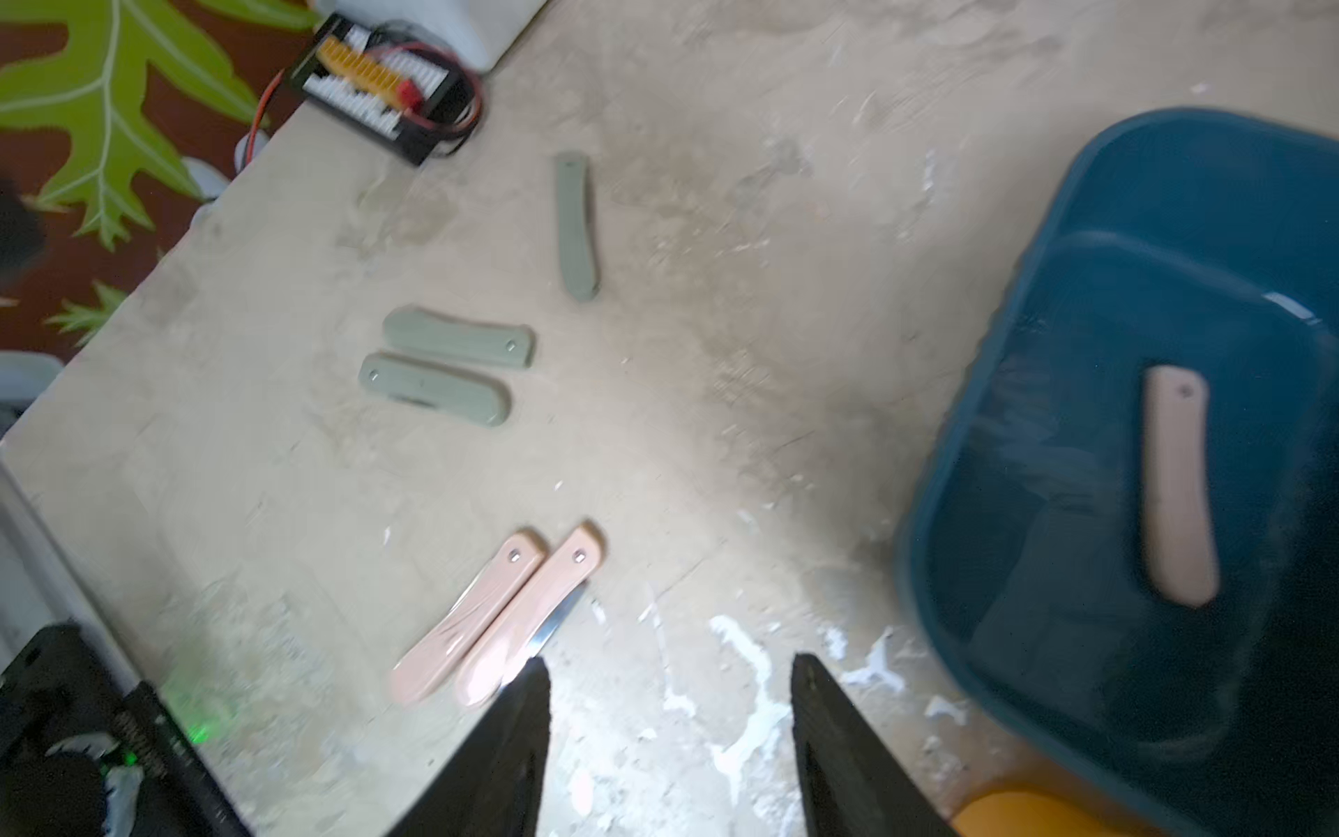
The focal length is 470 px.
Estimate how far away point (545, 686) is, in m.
0.095
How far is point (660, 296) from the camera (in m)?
0.282
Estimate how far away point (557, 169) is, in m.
0.305
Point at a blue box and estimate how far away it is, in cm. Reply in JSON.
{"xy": [1050, 471], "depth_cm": 22.4}
